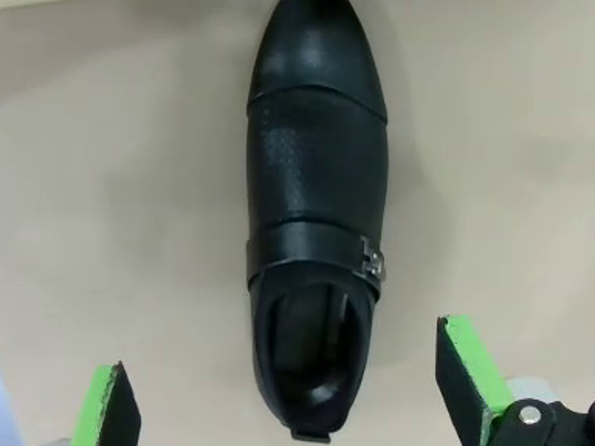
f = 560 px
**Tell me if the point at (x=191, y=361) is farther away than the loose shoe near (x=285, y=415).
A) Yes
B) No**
A) Yes

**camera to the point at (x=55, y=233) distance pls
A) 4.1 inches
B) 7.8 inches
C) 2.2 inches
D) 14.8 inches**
D) 14.8 inches

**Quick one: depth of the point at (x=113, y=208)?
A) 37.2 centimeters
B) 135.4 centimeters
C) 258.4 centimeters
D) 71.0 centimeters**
A) 37.2 centimeters

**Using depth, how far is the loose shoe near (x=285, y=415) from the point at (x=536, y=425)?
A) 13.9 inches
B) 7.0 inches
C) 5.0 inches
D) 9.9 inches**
D) 9.9 inches

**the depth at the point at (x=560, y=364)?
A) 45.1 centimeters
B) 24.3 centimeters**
A) 45.1 centimeters

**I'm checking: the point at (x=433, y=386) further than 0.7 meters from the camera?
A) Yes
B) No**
B) No

